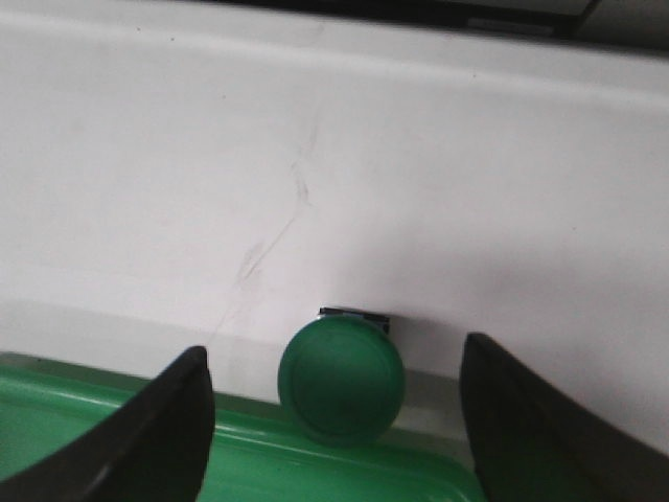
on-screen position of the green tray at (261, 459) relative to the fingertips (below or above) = below
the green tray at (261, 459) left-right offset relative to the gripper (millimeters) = left 34
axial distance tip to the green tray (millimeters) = 79
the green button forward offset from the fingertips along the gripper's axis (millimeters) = 34
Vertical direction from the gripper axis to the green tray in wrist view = down
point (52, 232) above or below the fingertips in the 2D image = above
